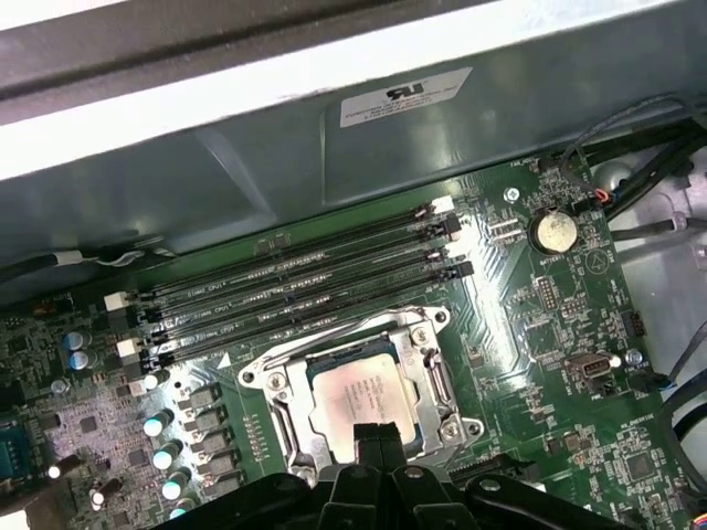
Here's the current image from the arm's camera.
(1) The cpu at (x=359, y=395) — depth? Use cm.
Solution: 19.8 centimeters
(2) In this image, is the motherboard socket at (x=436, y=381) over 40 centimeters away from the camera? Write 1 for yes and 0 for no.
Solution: 0
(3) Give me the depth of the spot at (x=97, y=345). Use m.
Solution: 0.199 meters
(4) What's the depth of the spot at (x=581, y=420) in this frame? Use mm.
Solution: 213 millimeters
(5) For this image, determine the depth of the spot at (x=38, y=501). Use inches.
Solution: 6.9 inches
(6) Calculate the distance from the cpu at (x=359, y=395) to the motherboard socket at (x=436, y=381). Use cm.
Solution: 3.6 centimeters
